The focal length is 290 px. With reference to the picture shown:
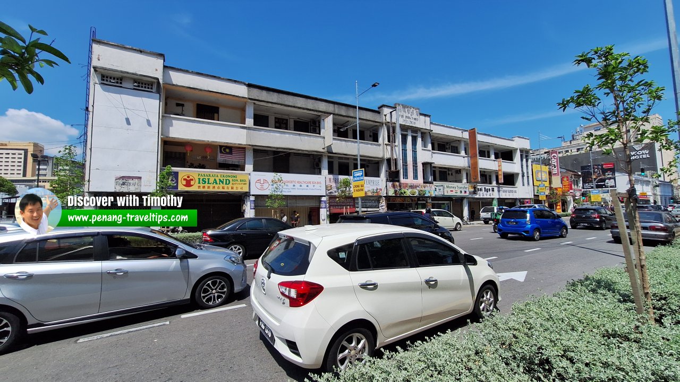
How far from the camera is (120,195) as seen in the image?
627 inches

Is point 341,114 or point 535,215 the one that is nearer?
point 535,215

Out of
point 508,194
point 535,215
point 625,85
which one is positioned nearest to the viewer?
point 625,85

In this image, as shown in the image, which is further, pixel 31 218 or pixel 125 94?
pixel 125 94

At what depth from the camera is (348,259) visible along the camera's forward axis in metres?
3.38

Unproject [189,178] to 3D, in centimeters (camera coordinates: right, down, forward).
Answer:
(-885, -74, 1716)

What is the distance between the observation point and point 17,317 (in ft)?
13.2

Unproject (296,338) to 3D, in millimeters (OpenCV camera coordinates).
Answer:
(-431, 1471, 2893)

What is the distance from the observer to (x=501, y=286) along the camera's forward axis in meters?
6.73

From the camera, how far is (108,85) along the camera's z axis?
51.4 feet

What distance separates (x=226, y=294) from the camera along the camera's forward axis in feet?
18.6

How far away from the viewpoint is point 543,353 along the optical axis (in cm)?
245

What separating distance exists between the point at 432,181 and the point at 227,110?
19.2m

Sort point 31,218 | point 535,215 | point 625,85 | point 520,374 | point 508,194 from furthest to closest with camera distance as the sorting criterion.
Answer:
point 508,194 > point 535,215 > point 31,218 > point 625,85 > point 520,374

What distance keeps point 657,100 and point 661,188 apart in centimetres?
9726

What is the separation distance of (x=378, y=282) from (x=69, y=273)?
4.56 m

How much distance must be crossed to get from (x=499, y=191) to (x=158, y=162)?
34.8m

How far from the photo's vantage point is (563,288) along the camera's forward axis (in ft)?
21.4

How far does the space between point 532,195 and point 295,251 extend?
43.9 m

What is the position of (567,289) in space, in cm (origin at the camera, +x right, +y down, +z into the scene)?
(371, 161, 475)

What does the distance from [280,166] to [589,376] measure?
2112 centimetres

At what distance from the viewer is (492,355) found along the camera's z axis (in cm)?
246

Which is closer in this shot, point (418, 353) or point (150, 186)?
point (418, 353)
